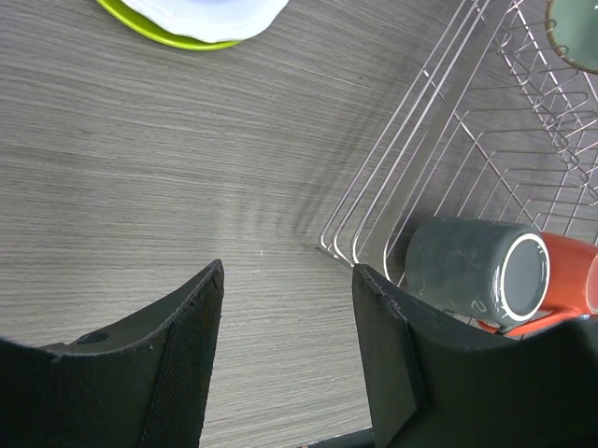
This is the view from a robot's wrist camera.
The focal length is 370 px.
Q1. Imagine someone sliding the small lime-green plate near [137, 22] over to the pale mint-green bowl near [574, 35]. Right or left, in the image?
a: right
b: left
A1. a

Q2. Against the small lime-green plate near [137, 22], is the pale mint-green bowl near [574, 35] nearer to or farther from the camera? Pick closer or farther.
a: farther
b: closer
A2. a

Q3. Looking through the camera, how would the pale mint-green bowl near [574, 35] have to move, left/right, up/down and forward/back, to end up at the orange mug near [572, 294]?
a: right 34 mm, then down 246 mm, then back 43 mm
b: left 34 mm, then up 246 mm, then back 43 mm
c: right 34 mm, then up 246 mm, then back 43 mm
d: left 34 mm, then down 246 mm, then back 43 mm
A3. d

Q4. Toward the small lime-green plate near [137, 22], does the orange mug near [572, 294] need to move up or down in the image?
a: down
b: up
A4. b

